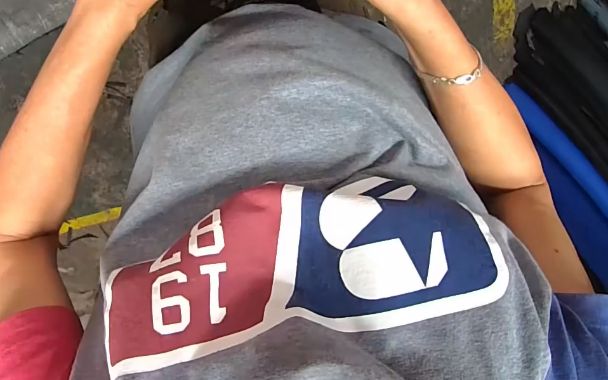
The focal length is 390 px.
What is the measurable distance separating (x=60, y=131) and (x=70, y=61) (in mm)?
55

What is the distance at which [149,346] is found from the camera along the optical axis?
176 millimetres

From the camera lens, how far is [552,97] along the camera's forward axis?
153.9 centimetres

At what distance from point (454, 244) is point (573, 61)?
1.764 meters

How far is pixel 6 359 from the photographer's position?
0.185 metres

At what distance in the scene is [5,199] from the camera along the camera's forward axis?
0.242m

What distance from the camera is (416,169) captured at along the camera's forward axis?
0.266m

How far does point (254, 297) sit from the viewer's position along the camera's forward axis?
21.3 cm

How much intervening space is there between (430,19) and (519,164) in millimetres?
159

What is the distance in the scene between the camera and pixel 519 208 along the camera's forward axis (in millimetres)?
302

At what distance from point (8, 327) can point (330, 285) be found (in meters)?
0.213

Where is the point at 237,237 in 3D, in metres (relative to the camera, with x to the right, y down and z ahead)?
(-0.037, 0.027, 0.218)

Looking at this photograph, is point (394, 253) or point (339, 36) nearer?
point (394, 253)

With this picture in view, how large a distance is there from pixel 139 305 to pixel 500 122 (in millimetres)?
297

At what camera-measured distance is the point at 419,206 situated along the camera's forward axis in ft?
0.706

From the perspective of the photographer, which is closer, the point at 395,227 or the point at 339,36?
the point at 395,227

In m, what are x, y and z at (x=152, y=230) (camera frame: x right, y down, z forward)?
(-0.111, 0.032, 0.275)

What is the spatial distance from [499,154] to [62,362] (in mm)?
368

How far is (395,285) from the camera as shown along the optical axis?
19.5 centimetres

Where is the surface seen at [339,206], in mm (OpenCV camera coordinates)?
(20, 9, 216)
